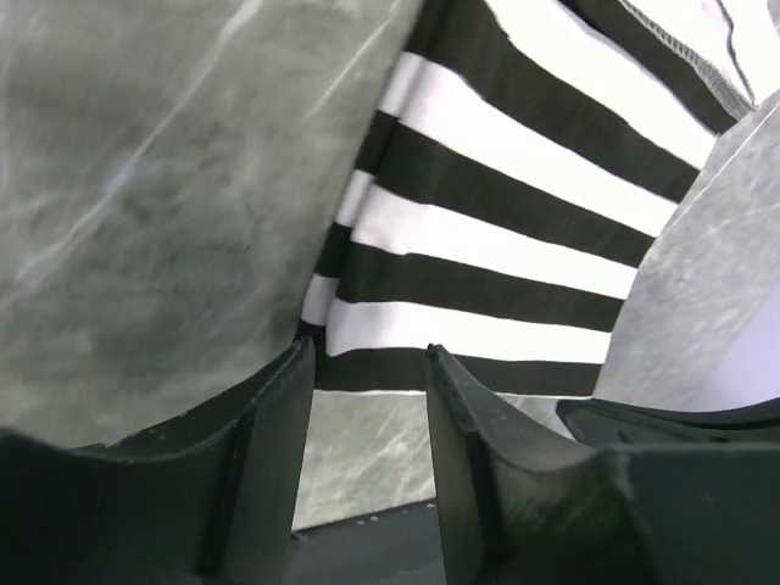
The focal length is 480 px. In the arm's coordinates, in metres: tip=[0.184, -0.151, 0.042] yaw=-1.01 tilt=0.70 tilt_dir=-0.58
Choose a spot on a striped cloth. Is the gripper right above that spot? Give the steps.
Striped cloth: pixel (542, 134)
Where the gripper would land: (320, 306)
Error right in the image ≈ 0.094 m
Error up in the image ≈ 0.047 m
Image right, in the arm's axes = (cos(yaw), sin(yaw)) = (cos(-1.01), sin(-1.01)) = (0.532, -0.847)
Image up, in the arm's axes = (-sin(yaw), cos(yaw)) = (0.847, 0.532)
Move = error right · image right + error up · image up = 0.094 · (0.532, -0.847) + 0.047 · (0.847, 0.532) = (0.090, -0.055) m
Target = tip + move = (0.184, -0.151) + (0.090, -0.055) = (0.274, -0.206) m
Length of the move = √(0.090² + (-0.055)²) = 0.105 m
Lined up (within 0.02 m)? 0.105 ≥ 0.02, so no
